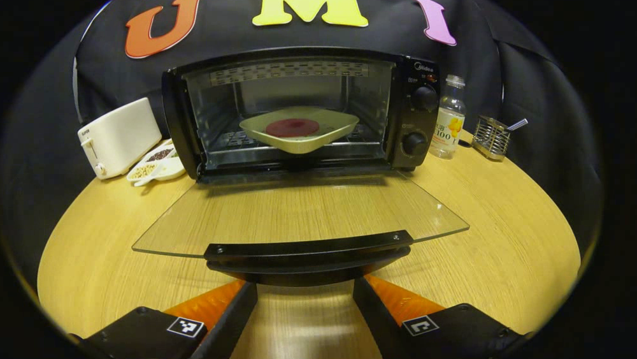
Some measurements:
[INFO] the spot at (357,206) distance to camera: 23 cm
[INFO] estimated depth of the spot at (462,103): 28 cm
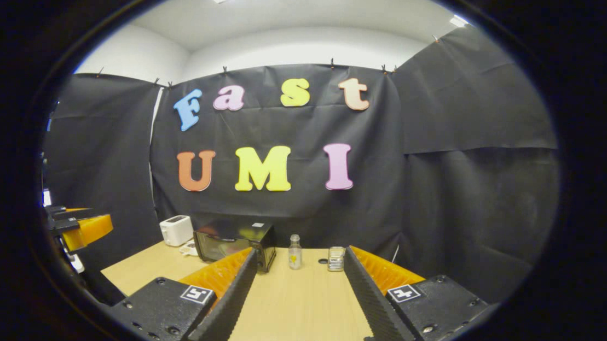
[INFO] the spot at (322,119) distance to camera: 106 cm
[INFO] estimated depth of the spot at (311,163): 105 cm
